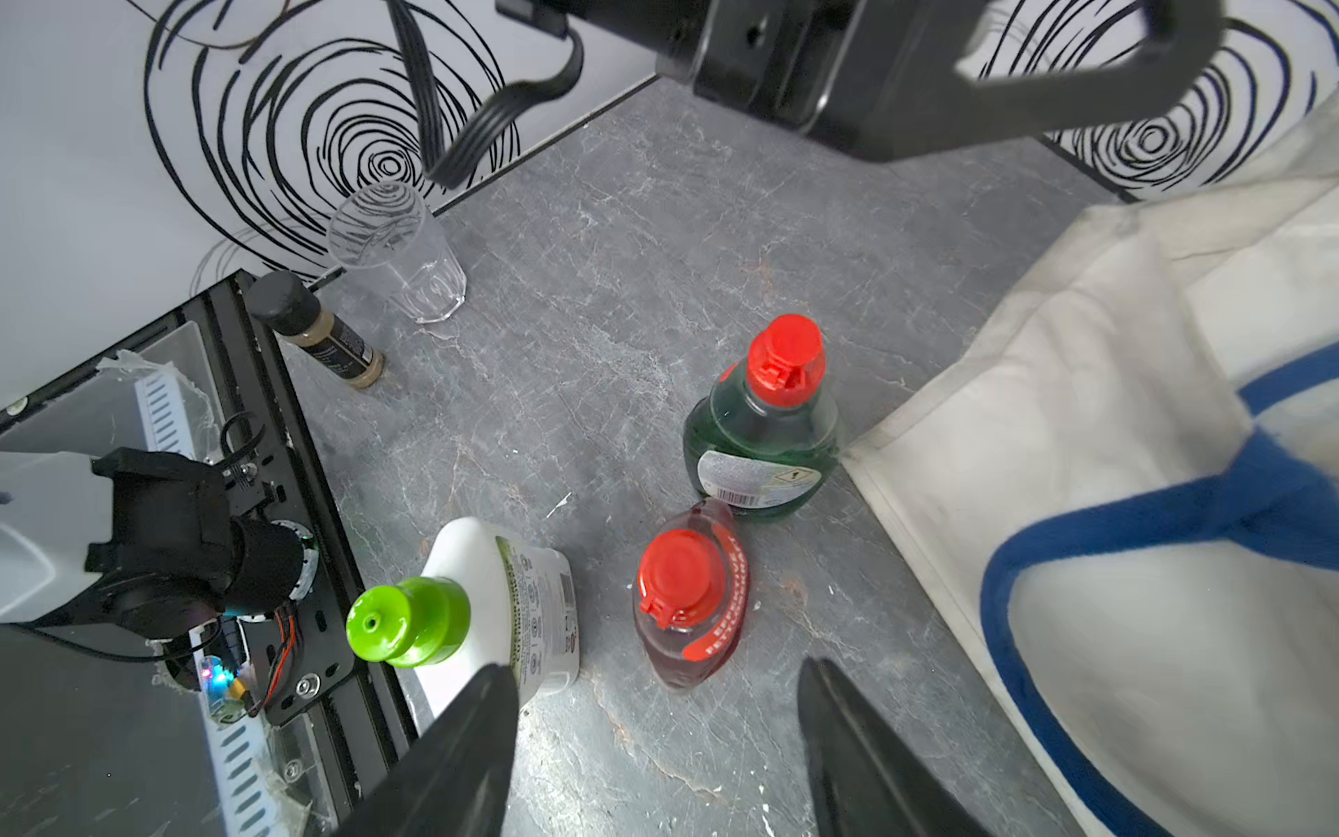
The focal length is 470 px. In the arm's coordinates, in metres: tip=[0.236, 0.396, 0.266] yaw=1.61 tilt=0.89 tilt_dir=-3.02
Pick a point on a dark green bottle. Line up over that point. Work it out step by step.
Dark green bottle: at (761, 435)
Spot straight below the gripper: (681, 663)
Error right in the image ≈ 0.037 m
Error up in the image ≈ 0.086 m
Image right, in the arm's axes = (cos(yaw), sin(yaw)) = (cos(1.61), sin(1.61)) = (-0.039, 0.999)
Image up, in the arm's axes = (-sin(yaw), cos(yaw)) = (-0.999, -0.039)
Move = error right * image right + error up * image up = 0.037 * (-0.039, 0.999) + 0.086 * (-0.999, -0.039) = (-0.087, 0.034) m
Target = tip + move = (0.236, 0.396) + (-0.087, 0.034) = (0.149, 0.430) m
Distance to move = sqrt((-0.087)^2 + 0.034^2) = 0.093 m
Already lined up (within 0.02 m)? 0.093 >= 0.02, so no
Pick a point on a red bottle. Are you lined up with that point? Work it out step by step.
Red bottle: at (688, 609)
Spot straight below the gripper: (681, 663)
Error right in the image ≈ 0.005 m
Error up in the image ≈ 0.016 m
Image right, in the arm's axes = (cos(yaw), sin(yaw)) = (cos(1.61), sin(1.61)) = (-0.039, 0.999)
Image up, in the arm's axes = (-sin(yaw), cos(yaw)) = (-0.999, -0.039)
Move = error right * image right + error up * image up = 0.005 * (-0.039, 0.999) + 0.016 * (-0.999, -0.039) = (-0.016, 0.004) m
Target = tip + move = (0.236, 0.396) + (-0.016, 0.004) = (0.220, 0.400) m
Distance to move = sqrt((-0.016)^2 + 0.004^2) = 0.016 m
Lined up (within 0.02 m)? 0.016 < 0.02, so yes
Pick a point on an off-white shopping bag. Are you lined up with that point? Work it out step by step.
Off-white shopping bag: at (1086, 435)
Spot straight below the gripper: (681, 663)
Error right in the image ≈ 0.157 m
Error up in the image ≈ 0.076 m
Image right, in the arm's axes = (cos(yaw), sin(yaw)) = (cos(1.61), sin(1.61)) = (-0.039, 0.999)
Image up, in the arm's axes = (-sin(yaw), cos(yaw)) = (-0.999, -0.039)
Move = error right * image right + error up * image up = 0.157 * (-0.039, 0.999) + 0.076 * (-0.999, -0.039) = (-0.082, 0.154) m
Target = tip + move = (0.236, 0.396) + (-0.082, 0.154) = (0.154, 0.550) m
Distance to move = sqrt((-0.082)^2 + 0.154^2) = 0.174 m
Lined up (within 0.02 m)? 0.174 >= 0.02, so no
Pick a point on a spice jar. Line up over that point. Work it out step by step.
Spice jar: at (319, 330)
Spot straight below the gripper: (681, 663)
Error right in the image ≈ -0.284 m
Error up in the image ≈ 0.209 m
Image right, in the arm's axes = (cos(yaw), sin(yaw)) = (cos(1.61), sin(1.61)) = (-0.039, 0.999)
Image up, in the arm's axes = (-sin(yaw), cos(yaw)) = (-0.999, -0.039)
Move = error right * image right + error up * image up = -0.284 * (-0.039, 0.999) + 0.209 * (-0.999, -0.039) = (-0.198, -0.292) m
Target = tip + move = (0.236, 0.396) + (-0.198, -0.292) = (0.038, 0.104) m
Distance to move = sqrt((-0.198)^2 + (-0.292)^2) = 0.353 m
Already lined up (within 0.02 m)? 0.353 >= 0.02, so no
